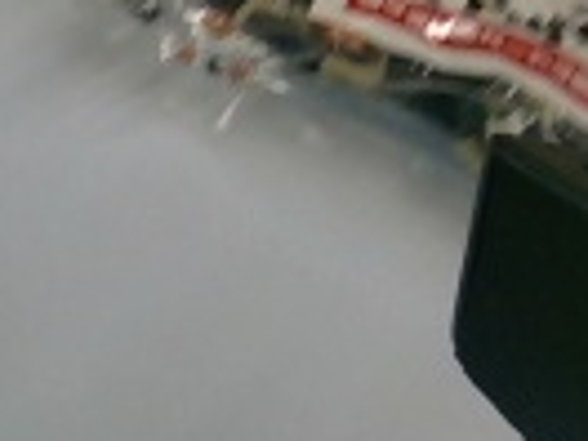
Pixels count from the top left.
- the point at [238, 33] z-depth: 8.7 in
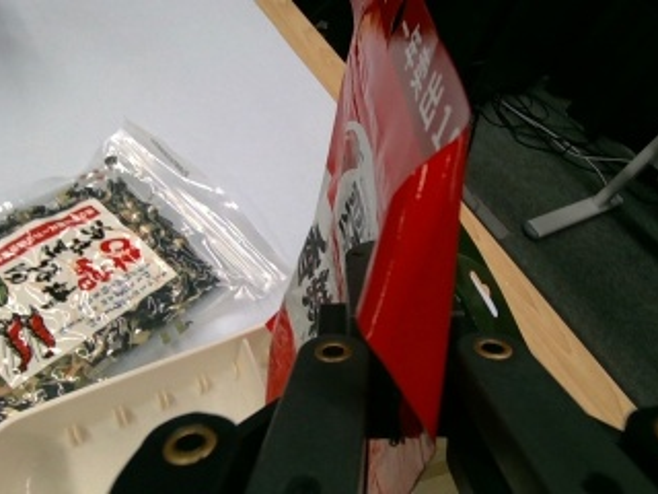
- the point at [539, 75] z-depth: 77.5 in
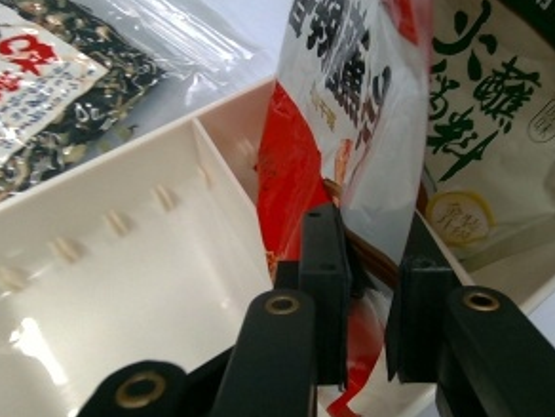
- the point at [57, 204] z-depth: 7.2 in
